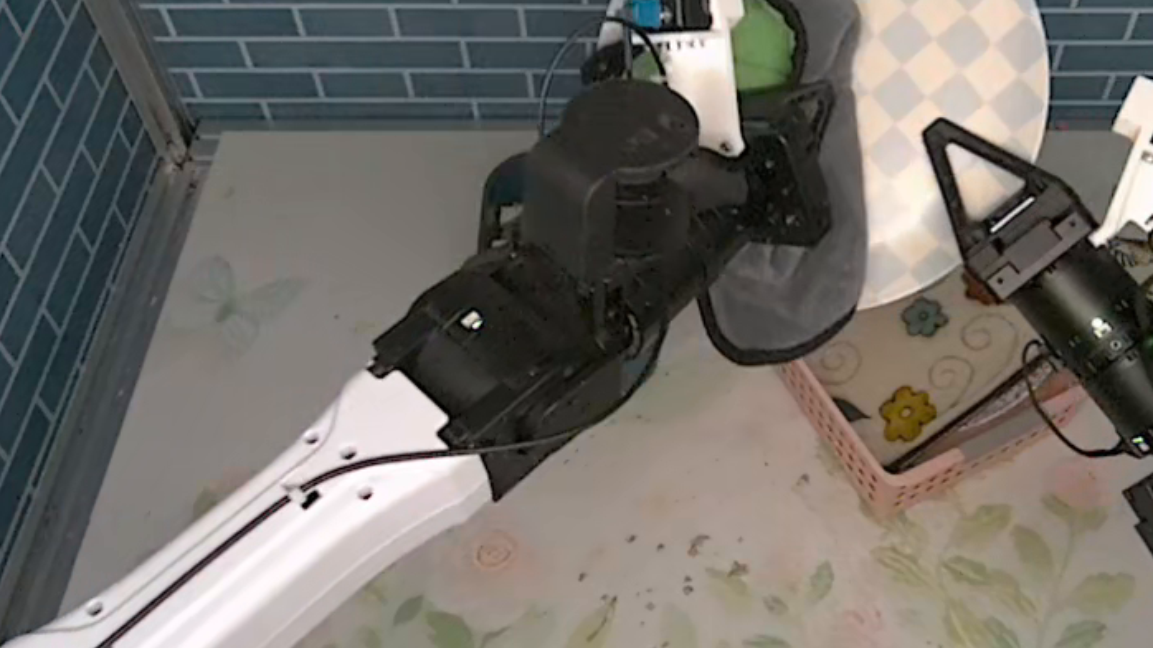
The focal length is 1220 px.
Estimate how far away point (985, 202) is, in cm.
66.6
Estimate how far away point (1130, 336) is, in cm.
62.2
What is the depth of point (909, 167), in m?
0.672
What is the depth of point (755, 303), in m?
0.678
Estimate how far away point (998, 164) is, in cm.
65.2
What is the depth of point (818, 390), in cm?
94.1
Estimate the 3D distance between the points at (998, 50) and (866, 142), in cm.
8.7
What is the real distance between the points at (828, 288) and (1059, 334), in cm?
12.2
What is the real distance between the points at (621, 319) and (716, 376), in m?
0.513
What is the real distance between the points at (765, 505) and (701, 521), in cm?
5.4
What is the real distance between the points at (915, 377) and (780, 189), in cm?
46.2
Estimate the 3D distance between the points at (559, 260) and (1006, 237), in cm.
25.2
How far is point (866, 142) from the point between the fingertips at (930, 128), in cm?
3.6
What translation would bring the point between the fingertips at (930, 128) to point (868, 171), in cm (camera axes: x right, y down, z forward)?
-3.4, 2.3, 0.7
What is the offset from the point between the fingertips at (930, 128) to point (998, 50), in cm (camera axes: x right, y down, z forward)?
3.6, -4.2, -0.4
